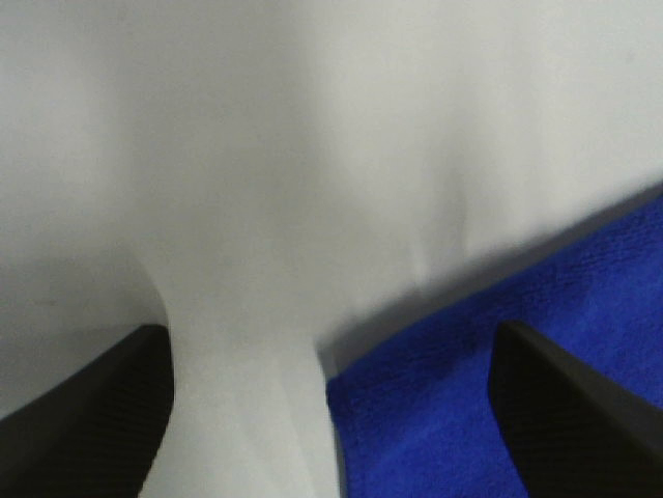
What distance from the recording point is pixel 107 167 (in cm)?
11.2

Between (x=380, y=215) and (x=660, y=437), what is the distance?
0.077 metres

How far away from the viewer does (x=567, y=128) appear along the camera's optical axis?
0.477 feet

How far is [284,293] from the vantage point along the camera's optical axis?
0.132 meters

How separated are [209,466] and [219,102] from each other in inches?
3.75

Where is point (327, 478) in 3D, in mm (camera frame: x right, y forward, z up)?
(0, 151, -74)

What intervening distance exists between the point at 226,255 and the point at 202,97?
1.48 inches

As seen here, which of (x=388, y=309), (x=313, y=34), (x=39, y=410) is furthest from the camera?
(x=388, y=309)

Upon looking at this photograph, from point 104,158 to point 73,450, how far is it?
6.0cm

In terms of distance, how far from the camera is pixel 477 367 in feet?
0.480

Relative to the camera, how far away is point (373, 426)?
0.139 m

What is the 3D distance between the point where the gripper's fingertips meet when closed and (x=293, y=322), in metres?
0.018

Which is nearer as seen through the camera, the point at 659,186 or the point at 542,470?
the point at 542,470

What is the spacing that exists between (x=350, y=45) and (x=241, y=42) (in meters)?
0.026

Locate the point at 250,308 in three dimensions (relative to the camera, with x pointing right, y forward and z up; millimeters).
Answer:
(-20, 130, -21)

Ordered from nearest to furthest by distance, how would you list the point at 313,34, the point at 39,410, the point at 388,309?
1. the point at 39,410
2. the point at 313,34
3. the point at 388,309

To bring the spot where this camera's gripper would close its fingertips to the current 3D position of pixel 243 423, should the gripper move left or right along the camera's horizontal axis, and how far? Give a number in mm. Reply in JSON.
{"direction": "left", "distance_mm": 23}

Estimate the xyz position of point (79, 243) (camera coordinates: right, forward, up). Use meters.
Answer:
(-0.056, 0.115, -0.004)

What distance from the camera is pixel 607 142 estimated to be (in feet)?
0.495

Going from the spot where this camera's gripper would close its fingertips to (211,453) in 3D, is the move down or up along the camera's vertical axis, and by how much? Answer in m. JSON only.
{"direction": "down", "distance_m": 0.029}

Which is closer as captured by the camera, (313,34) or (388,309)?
(313,34)

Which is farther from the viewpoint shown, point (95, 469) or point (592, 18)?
point (592, 18)

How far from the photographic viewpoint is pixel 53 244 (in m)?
0.113

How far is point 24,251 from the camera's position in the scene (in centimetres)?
11.2

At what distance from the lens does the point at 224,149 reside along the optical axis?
4.68 inches

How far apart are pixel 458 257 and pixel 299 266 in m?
0.046

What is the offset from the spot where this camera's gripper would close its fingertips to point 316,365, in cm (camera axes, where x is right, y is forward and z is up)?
(-0.3, 2.0, -0.6)
